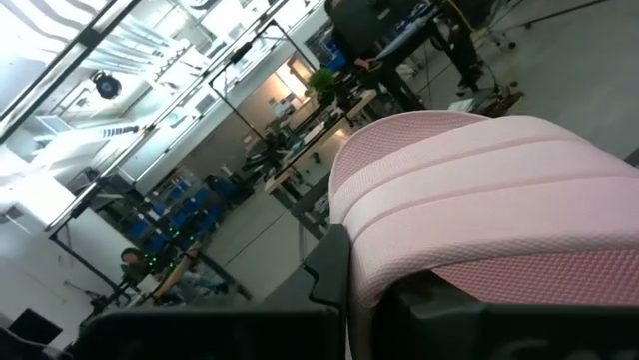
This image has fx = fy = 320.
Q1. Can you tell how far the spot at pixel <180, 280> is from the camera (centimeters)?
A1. About 286.6cm

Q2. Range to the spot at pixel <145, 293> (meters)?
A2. About 2.797m

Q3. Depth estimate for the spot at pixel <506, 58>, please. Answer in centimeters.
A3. About 308.1cm

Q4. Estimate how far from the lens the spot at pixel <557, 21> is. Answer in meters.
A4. About 3.030m

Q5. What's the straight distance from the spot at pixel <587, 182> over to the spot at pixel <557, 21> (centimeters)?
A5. About 395.6cm

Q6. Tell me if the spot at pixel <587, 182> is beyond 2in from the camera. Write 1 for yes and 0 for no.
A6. 1

